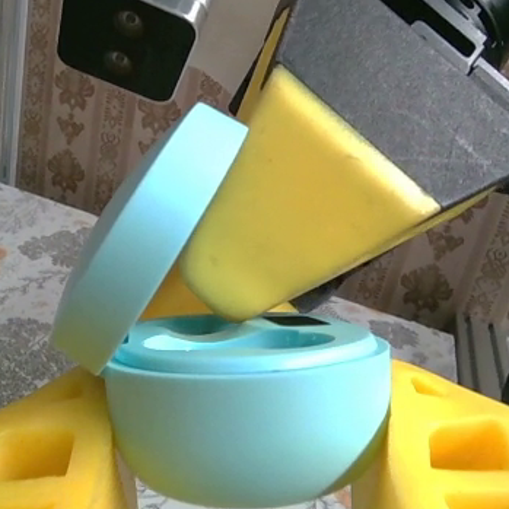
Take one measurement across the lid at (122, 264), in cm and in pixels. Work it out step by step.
Real size ~ 3.7 cm
Edge pixels: (69, 356), (213, 108)
Apparent size = sqrt((213 - 69)**2 + (356 - 108)**2) = 287 px
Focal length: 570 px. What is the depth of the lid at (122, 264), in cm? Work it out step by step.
Distance from the camera = focal length * real size / apparent size = 570 * 3.7 / 287 = 7.3 cm
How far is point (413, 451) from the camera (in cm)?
6.4
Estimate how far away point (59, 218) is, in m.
0.79
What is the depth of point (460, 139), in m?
0.10
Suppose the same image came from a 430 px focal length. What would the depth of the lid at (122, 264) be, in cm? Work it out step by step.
Distance from the camera = focal length * real size / apparent size = 430 * 3.7 / 287 = 5.5 cm
